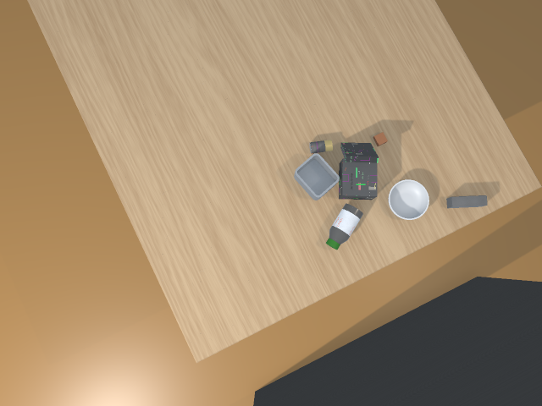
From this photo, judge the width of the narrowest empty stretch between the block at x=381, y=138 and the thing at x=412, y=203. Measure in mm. 97
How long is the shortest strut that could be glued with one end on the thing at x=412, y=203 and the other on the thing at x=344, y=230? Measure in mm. 62
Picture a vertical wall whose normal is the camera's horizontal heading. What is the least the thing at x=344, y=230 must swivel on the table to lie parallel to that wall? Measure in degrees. 58
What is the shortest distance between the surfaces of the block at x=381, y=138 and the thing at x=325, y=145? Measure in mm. 98
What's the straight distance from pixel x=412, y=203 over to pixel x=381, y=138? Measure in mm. 166
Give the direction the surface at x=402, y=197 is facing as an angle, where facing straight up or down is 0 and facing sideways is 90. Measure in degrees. 0
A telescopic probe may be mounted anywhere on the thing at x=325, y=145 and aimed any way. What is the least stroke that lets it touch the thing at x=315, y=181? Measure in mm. 9
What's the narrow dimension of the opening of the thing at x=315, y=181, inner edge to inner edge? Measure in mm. 61
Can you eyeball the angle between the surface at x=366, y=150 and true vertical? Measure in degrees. 32
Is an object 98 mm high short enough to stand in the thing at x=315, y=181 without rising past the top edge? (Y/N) N
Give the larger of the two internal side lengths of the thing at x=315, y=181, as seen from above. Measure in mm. 73
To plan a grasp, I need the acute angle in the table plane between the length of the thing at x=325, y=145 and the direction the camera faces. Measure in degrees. 83
